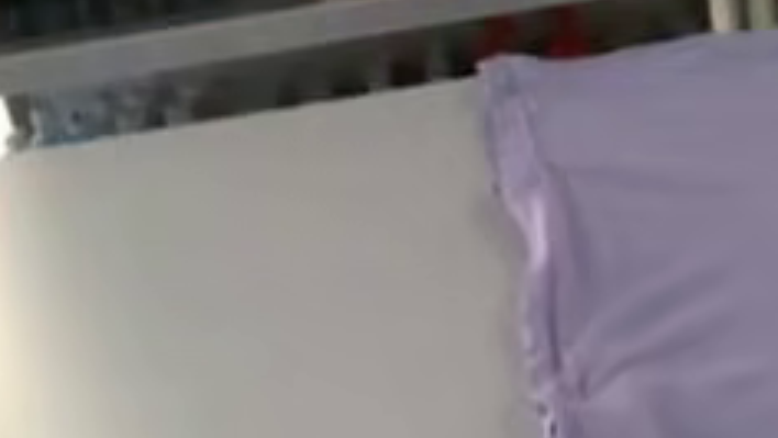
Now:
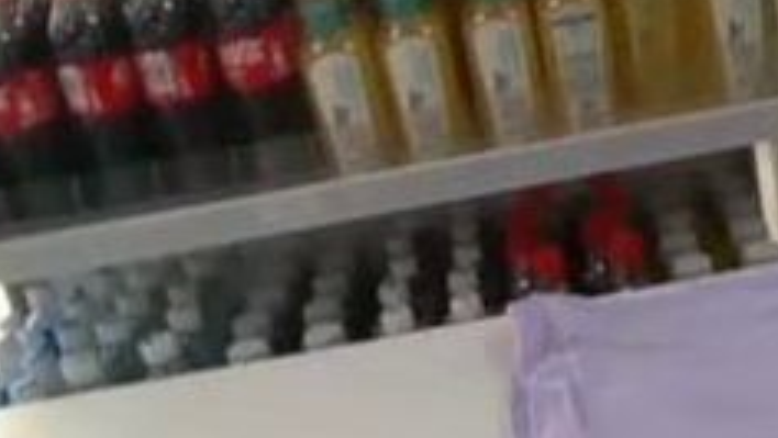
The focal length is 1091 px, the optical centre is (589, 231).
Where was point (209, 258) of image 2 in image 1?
[201, 81]
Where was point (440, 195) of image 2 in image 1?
[416, 21]
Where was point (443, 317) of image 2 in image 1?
hidden
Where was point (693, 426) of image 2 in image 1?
[611, 140]
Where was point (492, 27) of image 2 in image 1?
out of view
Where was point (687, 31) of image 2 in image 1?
out of view
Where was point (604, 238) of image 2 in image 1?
hidden
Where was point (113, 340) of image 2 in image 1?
hidden
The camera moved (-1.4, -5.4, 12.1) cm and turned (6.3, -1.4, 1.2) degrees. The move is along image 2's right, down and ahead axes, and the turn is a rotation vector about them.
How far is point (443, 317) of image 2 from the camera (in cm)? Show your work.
In image 1: hidden, so can't triangulate
Estimated depth ≈ 107.1 cm
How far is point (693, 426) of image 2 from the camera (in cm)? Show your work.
In image 1: (611, 140)
Lens distortion: small
Corrected for the turn = (611, 140) rotated by (-6.3, 1.4, -1.2) degrees = (637, 259)
Parallax in y = 259 − 426 = -167 px
Pixels from centre = 259 − 231 = 28 px
Depth = (focal length × move down − pixels from centre × move ahead) / parallax = (1091 × (-5.4) − 28 × 12.1) / (-167) = (-5891.4 − 338.8) / (-167) = -6230.2 / (-167) = 37.3 cm
